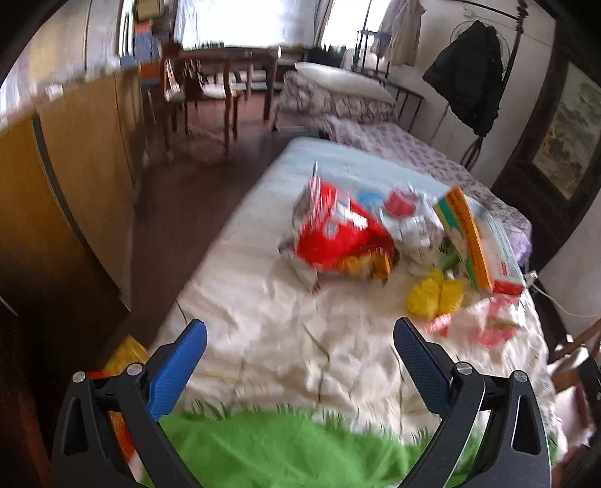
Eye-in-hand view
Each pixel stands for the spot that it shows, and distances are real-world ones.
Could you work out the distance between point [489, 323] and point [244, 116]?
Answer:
about 2101 mm
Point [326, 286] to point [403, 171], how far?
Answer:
about 274 mm
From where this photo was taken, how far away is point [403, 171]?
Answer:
about 345 mm
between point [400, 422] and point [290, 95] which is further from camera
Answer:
point [290, 95]
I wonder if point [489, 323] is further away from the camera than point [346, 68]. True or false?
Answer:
false
